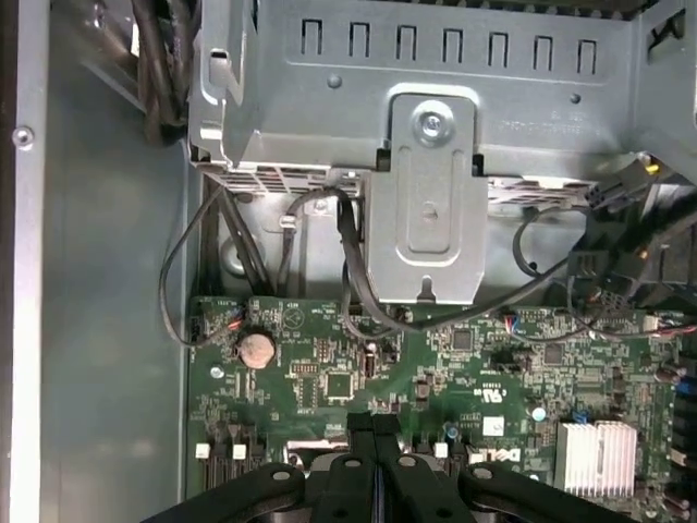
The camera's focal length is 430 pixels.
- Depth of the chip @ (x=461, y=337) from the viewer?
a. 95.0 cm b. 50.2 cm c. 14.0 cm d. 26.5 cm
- d
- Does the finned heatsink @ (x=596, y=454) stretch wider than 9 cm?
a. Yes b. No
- b
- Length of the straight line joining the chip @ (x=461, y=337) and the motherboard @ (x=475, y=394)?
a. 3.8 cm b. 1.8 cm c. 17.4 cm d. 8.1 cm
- a
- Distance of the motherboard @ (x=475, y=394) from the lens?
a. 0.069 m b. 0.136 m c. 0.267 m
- c
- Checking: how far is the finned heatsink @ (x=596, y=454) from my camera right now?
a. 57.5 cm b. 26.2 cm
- b
